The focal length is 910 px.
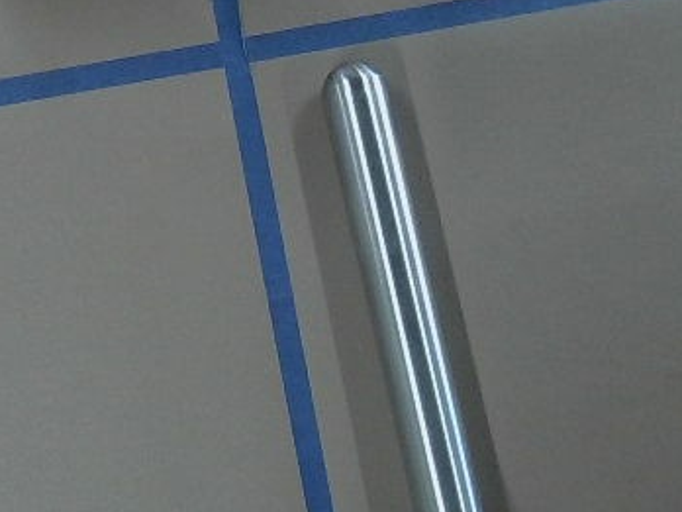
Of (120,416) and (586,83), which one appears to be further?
(586,83)

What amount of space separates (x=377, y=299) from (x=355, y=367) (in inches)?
1.21

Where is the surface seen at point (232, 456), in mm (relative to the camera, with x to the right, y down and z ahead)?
(-41, 75, 341)

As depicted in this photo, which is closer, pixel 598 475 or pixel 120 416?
pixel 120 416

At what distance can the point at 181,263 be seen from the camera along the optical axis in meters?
0.338

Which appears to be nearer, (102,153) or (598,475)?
(102,153)

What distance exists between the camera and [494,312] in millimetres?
355

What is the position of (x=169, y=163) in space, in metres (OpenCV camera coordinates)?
(-0.064, -0.035, 0.338)

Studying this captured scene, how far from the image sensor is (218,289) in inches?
13.40

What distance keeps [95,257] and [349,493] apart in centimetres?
13.1

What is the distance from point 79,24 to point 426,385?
0.606 feet

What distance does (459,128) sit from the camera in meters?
0.353

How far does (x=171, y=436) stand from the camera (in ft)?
1.109

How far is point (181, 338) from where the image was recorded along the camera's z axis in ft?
1.110

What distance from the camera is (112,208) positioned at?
335 millimetres

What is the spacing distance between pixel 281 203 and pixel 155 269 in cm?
5.3

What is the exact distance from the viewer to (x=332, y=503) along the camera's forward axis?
34.6 centimetres

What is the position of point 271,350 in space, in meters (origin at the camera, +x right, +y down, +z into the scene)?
(-0.026, 0.036, 0.343)

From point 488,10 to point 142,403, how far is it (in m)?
0.199

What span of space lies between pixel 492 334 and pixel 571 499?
0.231ft

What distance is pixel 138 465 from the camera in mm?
336
